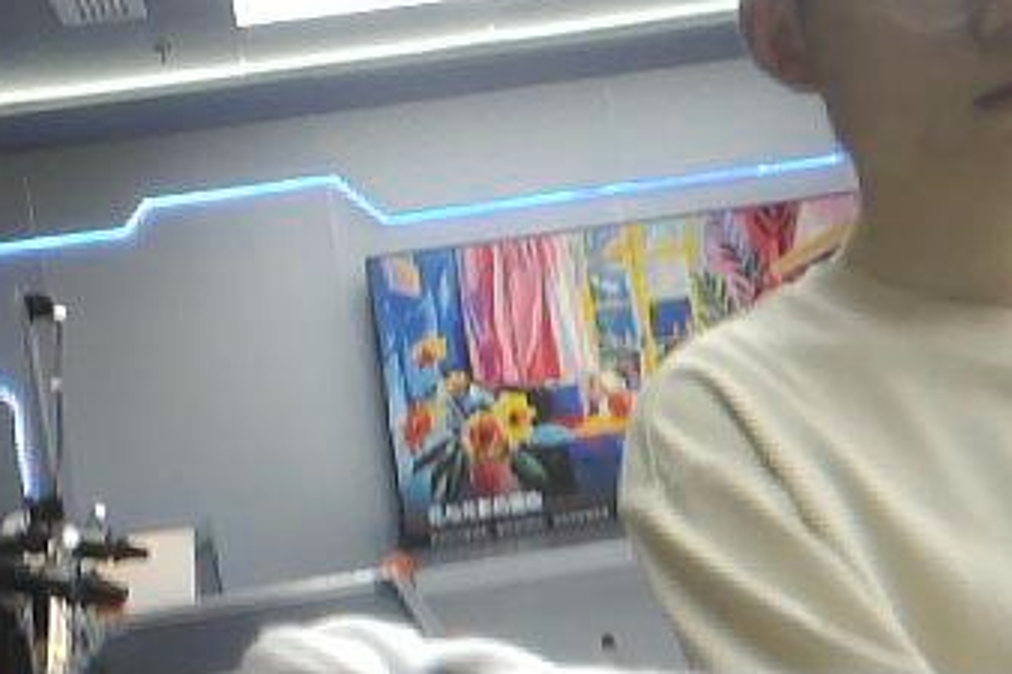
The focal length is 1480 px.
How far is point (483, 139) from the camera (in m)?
5.298
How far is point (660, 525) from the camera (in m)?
0.722
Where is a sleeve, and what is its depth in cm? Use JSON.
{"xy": [761, 597], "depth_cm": 68.4}
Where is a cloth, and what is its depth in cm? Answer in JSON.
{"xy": [887, 480], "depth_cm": 73.6}
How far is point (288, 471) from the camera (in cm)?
503.6
